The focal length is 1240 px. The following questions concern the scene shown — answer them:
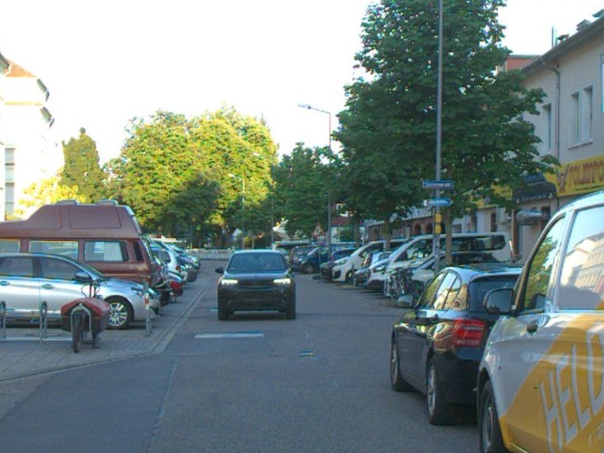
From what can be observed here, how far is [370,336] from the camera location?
23.0m

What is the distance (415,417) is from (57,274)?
46.1 ft

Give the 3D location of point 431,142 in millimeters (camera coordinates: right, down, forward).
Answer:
(3825, -2366, 36999)

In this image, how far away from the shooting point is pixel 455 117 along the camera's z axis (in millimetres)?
34987

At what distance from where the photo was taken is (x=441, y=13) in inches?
1313

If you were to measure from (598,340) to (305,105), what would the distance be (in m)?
58.7

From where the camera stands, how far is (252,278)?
91.0 feet

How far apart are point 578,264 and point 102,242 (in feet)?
69.5

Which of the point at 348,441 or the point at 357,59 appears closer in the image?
the point at 348,441

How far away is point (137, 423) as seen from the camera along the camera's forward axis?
11.6 metres

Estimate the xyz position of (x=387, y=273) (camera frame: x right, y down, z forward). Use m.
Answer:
(2.83, 1.50, 41.00)

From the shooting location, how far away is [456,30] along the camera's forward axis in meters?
35.2

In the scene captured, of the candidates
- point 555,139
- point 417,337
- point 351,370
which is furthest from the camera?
point 555,139

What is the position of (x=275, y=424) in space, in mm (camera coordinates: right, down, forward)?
(-244, 1725, 11294)

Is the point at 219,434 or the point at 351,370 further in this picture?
the point at 351,370

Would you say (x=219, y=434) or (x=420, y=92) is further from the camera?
(x=420, y=92)

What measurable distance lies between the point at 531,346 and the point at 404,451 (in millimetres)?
2525

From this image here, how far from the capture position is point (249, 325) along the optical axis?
2616 centimetres

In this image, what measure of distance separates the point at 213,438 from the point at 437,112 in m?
27.0

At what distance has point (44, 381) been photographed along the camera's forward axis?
15806 mm

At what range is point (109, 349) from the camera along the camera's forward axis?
20.1 m

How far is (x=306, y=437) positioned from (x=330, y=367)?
613 centimetres

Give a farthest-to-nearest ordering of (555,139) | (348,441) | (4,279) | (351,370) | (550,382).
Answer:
(555,139) → (4,279) → (351,370) → (348,441) → (550,382)
